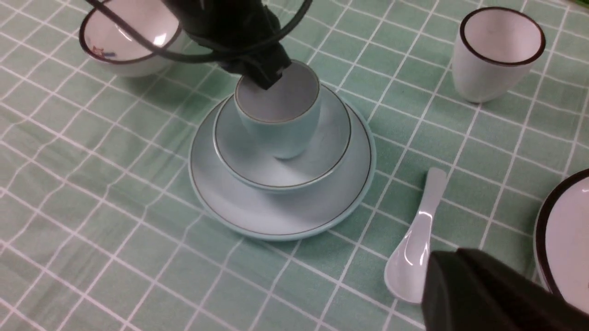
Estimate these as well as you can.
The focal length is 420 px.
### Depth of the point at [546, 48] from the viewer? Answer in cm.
48.4 cm or so.

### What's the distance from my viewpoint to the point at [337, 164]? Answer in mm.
I'd estimate 361 mm.

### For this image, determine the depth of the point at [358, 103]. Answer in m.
0.456 m.

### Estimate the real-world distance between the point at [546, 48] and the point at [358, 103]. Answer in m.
Somewhere around 0.233 m.

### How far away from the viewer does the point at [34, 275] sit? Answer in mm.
376 mm.

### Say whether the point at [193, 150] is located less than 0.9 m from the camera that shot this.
Yes.

